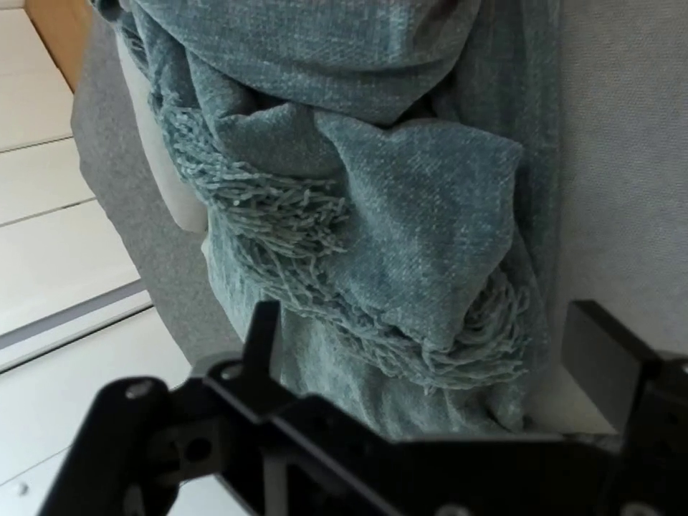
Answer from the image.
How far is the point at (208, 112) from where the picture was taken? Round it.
0.32 meters
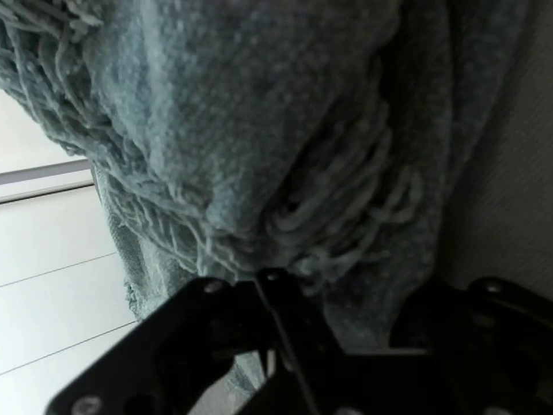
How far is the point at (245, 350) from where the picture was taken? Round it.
0.12 meters
